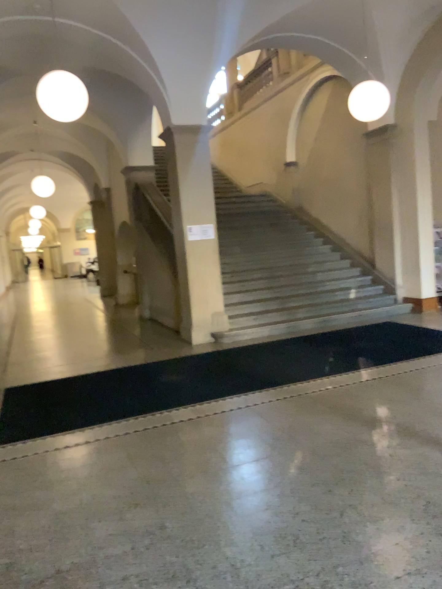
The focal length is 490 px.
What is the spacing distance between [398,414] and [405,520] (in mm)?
1530

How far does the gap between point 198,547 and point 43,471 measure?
5.04 feet

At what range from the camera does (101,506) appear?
3002 millimetres

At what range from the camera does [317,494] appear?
9.57 feet

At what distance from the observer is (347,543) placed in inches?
96.9

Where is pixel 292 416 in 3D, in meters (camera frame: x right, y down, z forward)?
(0.62, 1.10, 4.23)

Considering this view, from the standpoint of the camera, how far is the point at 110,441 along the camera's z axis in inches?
157

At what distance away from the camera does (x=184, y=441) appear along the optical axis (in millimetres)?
3873

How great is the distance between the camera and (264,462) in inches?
134

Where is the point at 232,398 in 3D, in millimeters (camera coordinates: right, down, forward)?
(123, 1082, 4836)

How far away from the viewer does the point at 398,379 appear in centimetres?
488

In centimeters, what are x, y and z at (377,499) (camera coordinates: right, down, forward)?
(90, 121, 282)

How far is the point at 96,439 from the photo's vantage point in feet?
13.3

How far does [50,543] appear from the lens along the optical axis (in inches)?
105
